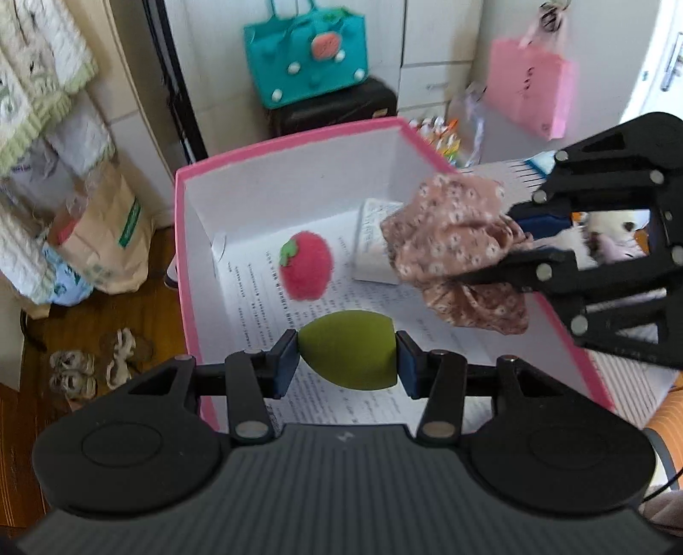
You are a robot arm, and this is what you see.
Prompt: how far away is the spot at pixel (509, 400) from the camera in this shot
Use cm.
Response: Roughly 6.9 centimetres from the viewpoint.

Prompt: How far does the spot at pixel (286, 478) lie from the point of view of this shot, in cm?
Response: 4.4 centimetres.

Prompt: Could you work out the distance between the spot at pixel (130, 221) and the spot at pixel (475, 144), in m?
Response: Around 1.268 metres.

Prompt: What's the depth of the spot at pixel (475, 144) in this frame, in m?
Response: 1.133 metres.

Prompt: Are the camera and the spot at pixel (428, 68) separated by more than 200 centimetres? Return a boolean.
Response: false

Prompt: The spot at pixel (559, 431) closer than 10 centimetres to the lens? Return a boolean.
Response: true

